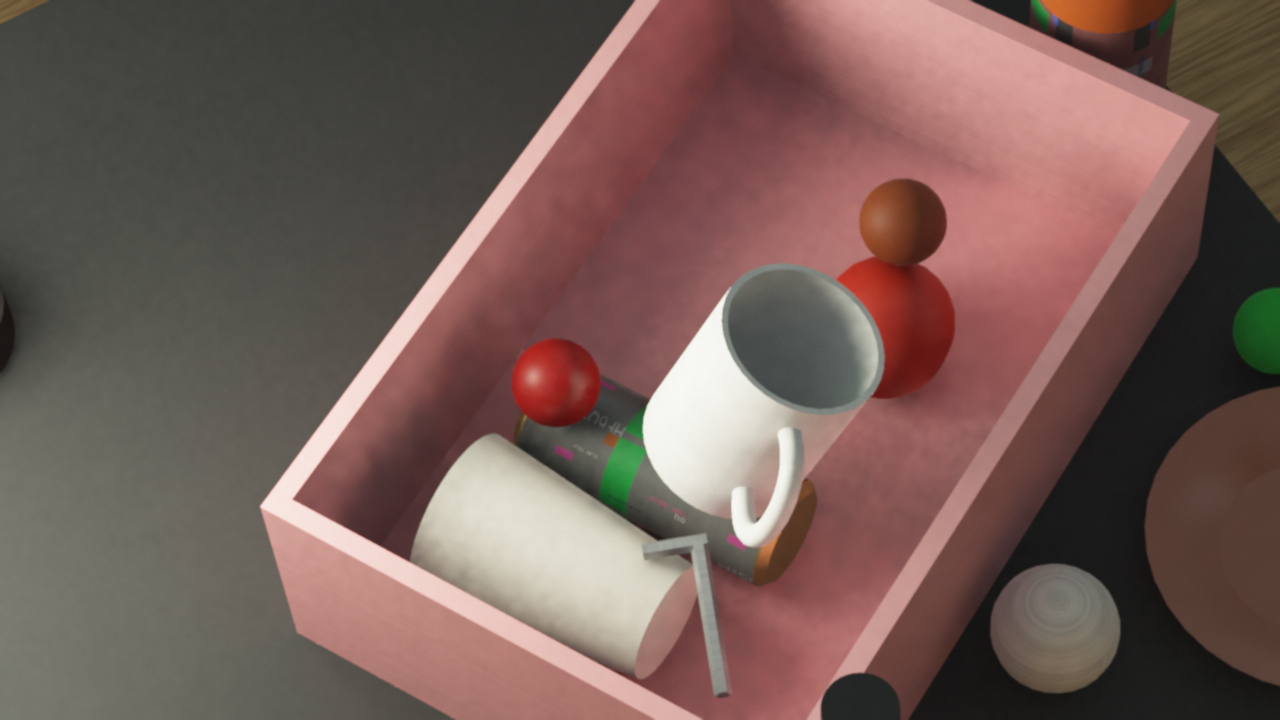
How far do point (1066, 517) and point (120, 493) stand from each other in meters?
0.437

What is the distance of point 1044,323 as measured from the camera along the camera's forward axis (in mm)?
1721

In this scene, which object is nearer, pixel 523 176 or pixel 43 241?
pixel 523 176

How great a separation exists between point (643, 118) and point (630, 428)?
0.564ft

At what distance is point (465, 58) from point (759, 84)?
0.484 ft

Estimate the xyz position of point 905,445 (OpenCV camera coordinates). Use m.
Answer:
(0.123, 0.039, 1.691)

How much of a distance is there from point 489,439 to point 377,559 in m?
0.106

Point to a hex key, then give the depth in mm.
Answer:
(705, 601), 1576 mm

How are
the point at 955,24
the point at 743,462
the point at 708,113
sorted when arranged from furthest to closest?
1. the point at 708,113
2. the point at 955,24
3. the point at 743,462

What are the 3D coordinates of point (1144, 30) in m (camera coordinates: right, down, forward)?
(0.229, -0.150, 1.665)

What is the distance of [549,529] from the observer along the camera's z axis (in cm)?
159.5

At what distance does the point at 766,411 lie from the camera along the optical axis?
1535mm

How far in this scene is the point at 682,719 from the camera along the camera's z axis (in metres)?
1.498

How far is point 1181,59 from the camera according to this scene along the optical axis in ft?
8.286

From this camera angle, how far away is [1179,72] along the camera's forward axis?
2520 millimetres

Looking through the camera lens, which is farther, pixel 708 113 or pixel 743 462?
pixel 708 113

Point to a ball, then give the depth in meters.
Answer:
(1055, 628), 1.583 meters

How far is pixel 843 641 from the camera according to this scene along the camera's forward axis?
164.2 centimetres

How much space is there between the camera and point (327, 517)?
5.264 feet
